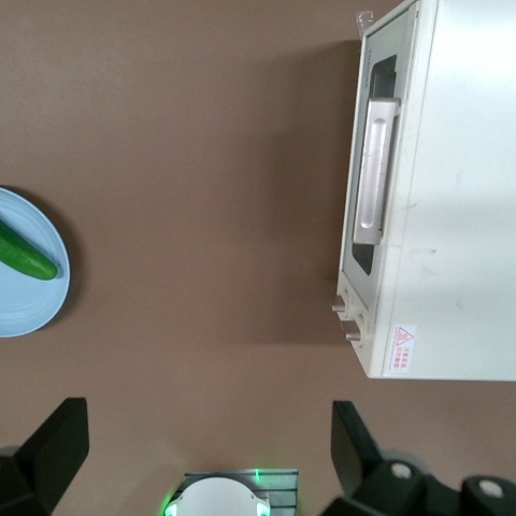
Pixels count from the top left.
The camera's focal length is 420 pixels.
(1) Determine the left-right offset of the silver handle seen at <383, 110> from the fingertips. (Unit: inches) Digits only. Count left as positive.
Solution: -5.2
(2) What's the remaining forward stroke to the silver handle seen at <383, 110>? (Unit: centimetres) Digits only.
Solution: 23.0
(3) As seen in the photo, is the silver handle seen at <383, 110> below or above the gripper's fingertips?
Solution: above
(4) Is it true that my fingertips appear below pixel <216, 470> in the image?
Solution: no
